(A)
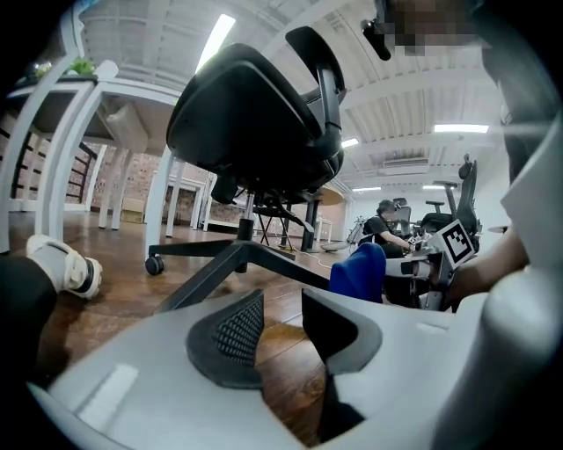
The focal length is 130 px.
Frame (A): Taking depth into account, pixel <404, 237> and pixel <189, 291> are 136.9 inches apart.
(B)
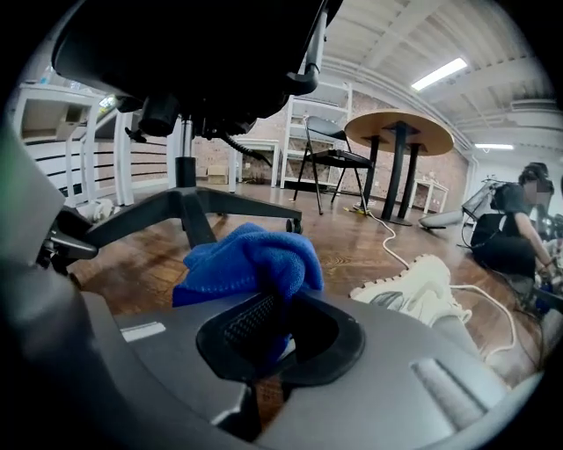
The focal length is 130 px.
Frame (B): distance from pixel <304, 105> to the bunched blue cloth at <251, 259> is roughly 103.5 inches
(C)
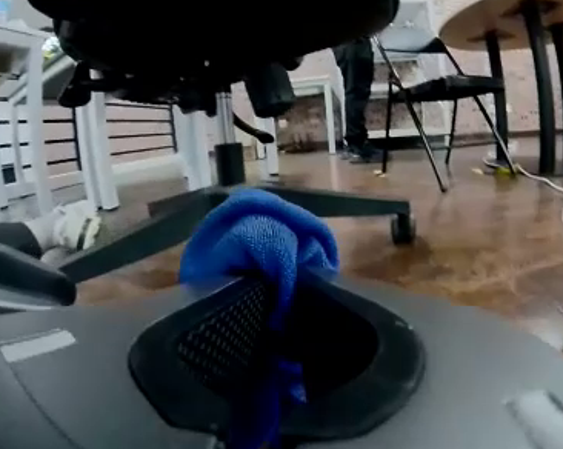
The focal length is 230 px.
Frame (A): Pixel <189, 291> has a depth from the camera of 6.8 inches.
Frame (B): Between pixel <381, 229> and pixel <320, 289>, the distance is 30.2 inches.
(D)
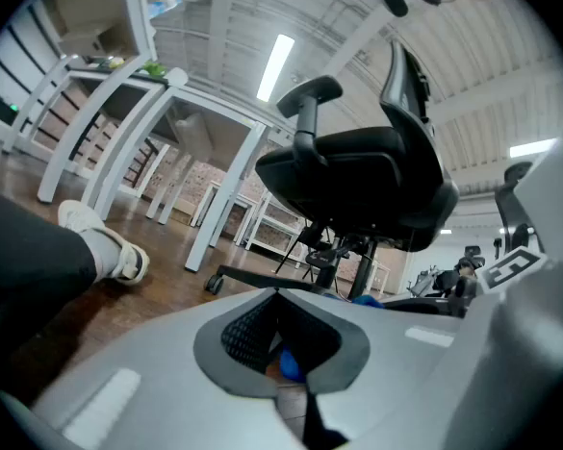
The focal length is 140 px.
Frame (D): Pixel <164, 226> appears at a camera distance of 40.2 inches.
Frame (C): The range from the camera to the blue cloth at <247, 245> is 4.1 inches.
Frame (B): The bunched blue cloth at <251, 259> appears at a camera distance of 4.1 inches.
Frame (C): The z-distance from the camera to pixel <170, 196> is 42.8 inches.
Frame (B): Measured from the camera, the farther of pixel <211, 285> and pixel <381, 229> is pixel <381, 229>.
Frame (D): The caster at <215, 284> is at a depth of 16.8 inches.
